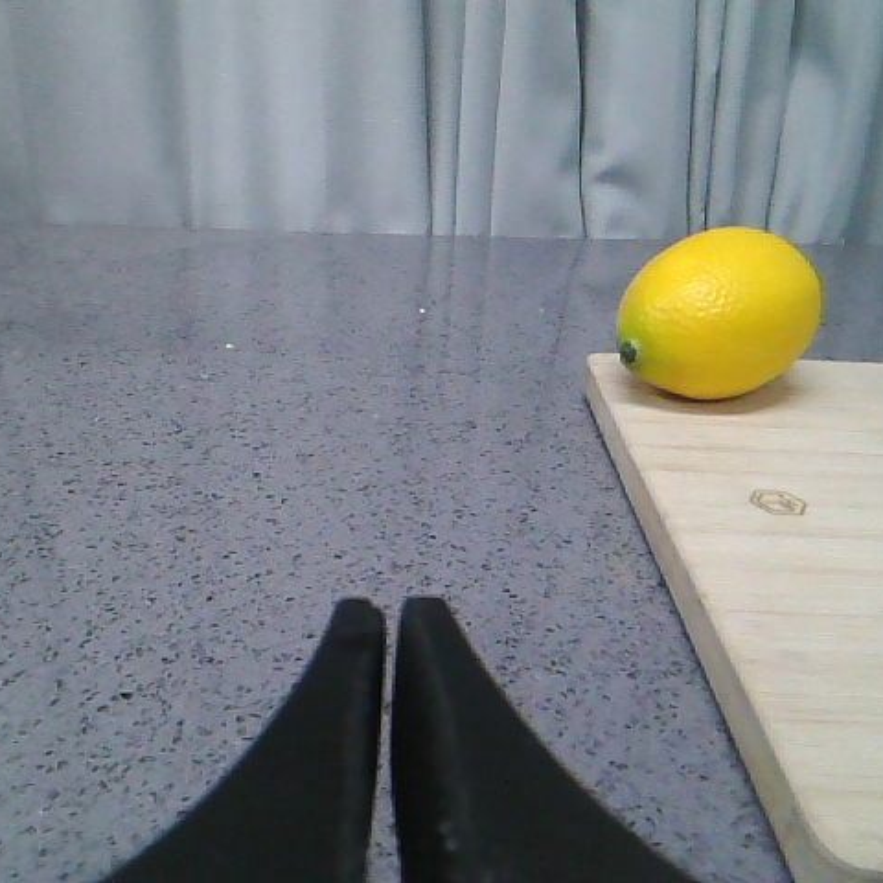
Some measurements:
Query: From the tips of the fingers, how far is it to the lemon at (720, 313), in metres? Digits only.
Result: 0.262
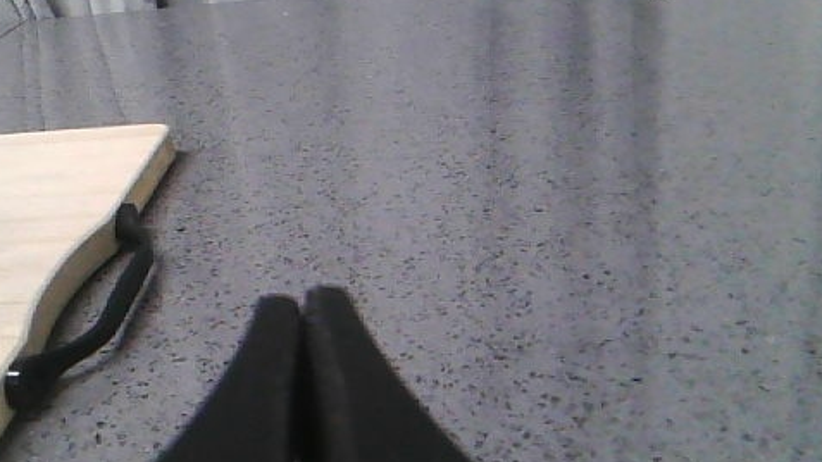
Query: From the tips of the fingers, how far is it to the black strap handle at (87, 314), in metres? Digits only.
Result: 0.208
